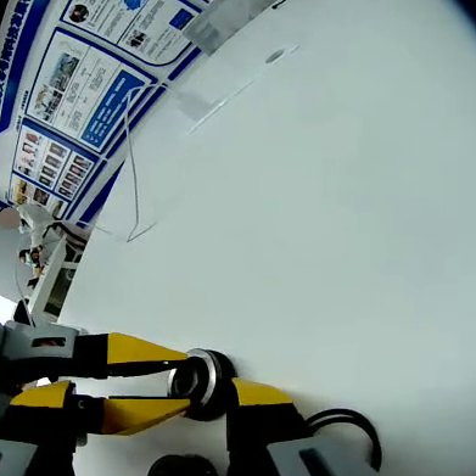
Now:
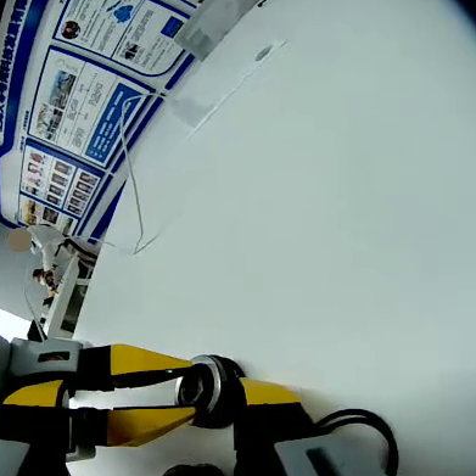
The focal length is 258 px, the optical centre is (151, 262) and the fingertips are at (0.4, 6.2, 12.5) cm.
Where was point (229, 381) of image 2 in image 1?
[223, 378]
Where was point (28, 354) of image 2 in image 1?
[22, 338]
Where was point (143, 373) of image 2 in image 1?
[139, 363]
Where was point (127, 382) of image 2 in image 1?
[121, 371]
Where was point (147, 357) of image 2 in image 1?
[144, 347]
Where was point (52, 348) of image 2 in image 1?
[47, 334]
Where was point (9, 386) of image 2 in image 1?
[1, 371]
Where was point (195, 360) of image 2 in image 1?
[190, 353]
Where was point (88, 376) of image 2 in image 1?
[83, 364]
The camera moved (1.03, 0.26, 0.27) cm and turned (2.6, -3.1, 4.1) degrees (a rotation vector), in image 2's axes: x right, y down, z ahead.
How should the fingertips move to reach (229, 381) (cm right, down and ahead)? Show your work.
Match in image 1: (223, 378)
Lens distortion: large, but it has little effect on this depth
Corrected for the turn = (223, 378) rotated by (-2.6, 3.1, -4.1) degrees = (249, 388)
Parallax in x = 249 - 229 = 20 px
Pixels from centre = 249 - 151 = 98 px
Depth = (focal length * move right - pixels from centre * move ahead) / parallax = (258 * 1.03 - 98 * 0.27) / 20 = (265.74 - 26.46) / 20 = 239.28 / 20 = 12.0 cm
Right of the camera: about 4.1 cm
Down from the camera: about 6.2 cm
Offset = (right, down, depth) - fingertips = (4.1, 6.2, 12.0) - (0.4, 6.2, 12.5) = (3.7, 0.0, -0.5) cm
Would closing now pinch that exact spot? maybe
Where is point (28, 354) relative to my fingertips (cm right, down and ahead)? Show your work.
Match in image 1: (22, 338)
Lens distortion: too large to triangulate
Depth: about 15.9 cm
Right of the camera: about -8.6 cm
Down from the camera: about 6.5 cm
Offset = (right, down, depth) - fingertips = (-8.6, 6.5, 15.9) - (0.4, 6.2, 12.5) = (-9.0, 0.3, 3.4) cm
Would closing now pinch that exact spot? no
